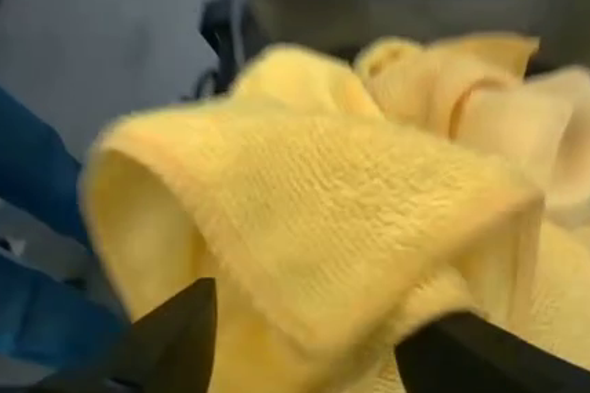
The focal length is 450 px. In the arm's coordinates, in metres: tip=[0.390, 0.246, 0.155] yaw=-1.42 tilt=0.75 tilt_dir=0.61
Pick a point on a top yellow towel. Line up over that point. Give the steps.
Top yellow towel: at (277, 175)
Going straight down, the gripper lands at: (308, 295)
Error right in the picture ≈ 0.000 m
Error up in the picture ≈ 0.023 m
Picture right, in the arm's axes = (cos(yaw), sin(yaw)) = (cos(-1.42), sin(-1.42)) = (0.150, -0.989)
Picture up, in the arm's axes = (-sin(yaw), cos(yaw)) = (0.989, 0.150)
Move = error right * picture right + error up * picture up = 0.000 * (0.150, -0.989) + 0.023 * (0.989, 0.150) = (0.023, 0.003) m
New position = tip + move = (0.390, 0.246) + (0.023, 0.003) = (0.413, 0.249) m
Distance to move = sqrt(0.023^2 + 0.003^2) = 0.023 m
Already lined up (within 0.02 m)? 0.023 >= 0.02, so no
